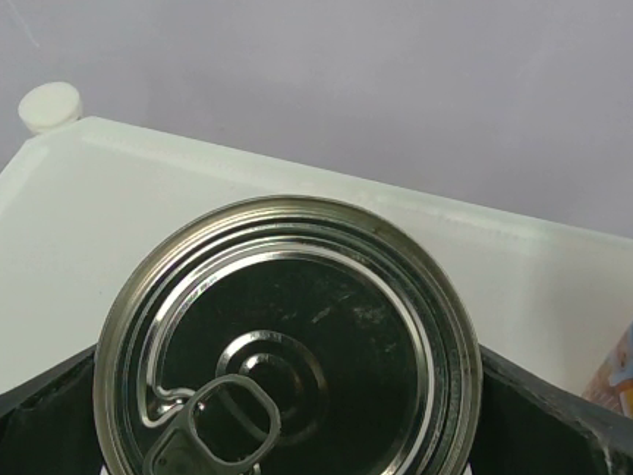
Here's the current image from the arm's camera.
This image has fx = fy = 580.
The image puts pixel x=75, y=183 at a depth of thirty centimetres.
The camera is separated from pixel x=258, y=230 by twelve centimetres.
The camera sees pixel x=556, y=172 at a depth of forty-four centimetres.
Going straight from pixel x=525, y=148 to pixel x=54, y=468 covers forty centimetres.
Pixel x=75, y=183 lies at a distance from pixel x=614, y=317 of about twenty-seven centimetres.
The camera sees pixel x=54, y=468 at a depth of ten centimetres.
